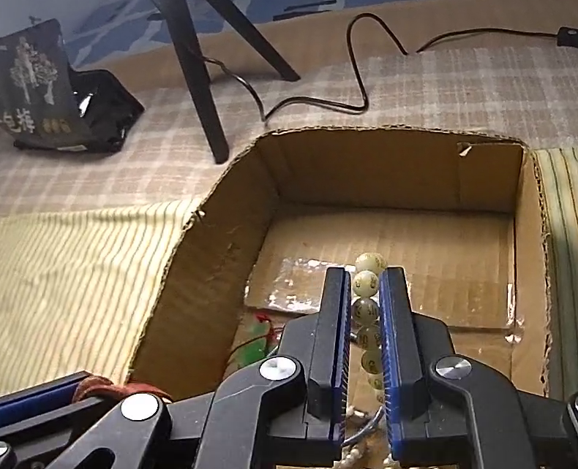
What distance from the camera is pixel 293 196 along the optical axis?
298 millimetres

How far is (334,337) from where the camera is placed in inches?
3.62

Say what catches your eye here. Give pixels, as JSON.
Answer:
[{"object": "red cord", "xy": [110, 389]}, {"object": "cream beads", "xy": [366, 286]}]

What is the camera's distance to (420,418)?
74 millimetres

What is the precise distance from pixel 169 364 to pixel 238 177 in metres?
0.114

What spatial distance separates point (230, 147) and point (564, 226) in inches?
10.62

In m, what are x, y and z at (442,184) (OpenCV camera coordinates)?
(0.087, -0.028, 0.246)

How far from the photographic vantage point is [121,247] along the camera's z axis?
0.342 m

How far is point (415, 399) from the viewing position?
0.076m

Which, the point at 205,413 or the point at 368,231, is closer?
the point at 205,413

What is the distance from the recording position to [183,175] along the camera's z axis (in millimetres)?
373

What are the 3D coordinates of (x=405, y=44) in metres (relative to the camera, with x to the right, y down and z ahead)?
(0.107, -0.177, 0.384)

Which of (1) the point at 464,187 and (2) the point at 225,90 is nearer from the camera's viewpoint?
(1) the point at 464,187

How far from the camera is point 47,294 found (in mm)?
347

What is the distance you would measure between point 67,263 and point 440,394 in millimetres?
353

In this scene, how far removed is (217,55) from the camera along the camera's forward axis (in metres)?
0.480

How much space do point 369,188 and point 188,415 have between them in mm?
212

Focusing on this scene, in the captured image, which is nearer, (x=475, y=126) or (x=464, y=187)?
(x=464, y=187)
